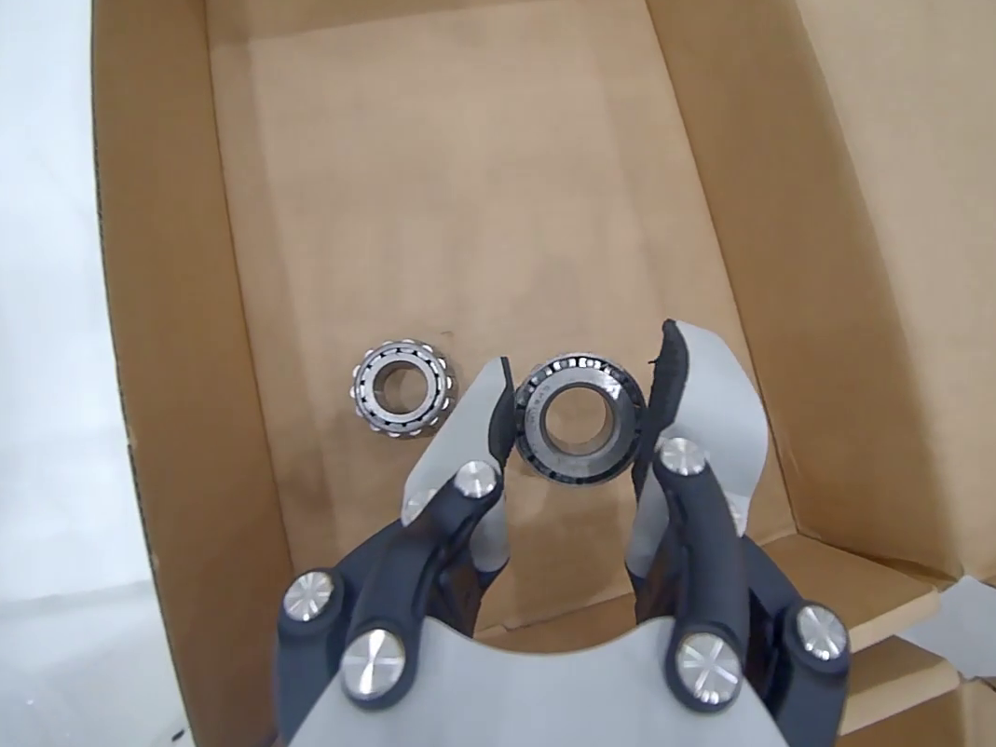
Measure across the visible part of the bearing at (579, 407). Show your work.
Actual span: about 3.7 cm
Endpoints: (579, 353), (579, 485)
Span in pixels = 485 - 353 = 132 px
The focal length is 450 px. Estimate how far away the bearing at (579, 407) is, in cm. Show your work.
Distance = focal length * actual span / span in pixels = 450 * 3.7 / 132 = 12.6 cm
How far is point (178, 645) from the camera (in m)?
0.103
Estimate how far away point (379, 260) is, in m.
0.175
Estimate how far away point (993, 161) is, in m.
0.128
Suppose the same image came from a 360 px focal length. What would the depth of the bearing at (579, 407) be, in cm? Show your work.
Distance = focal length * actual span / span in pixels = 360 * 3.7 / 132 = 10.1 cm
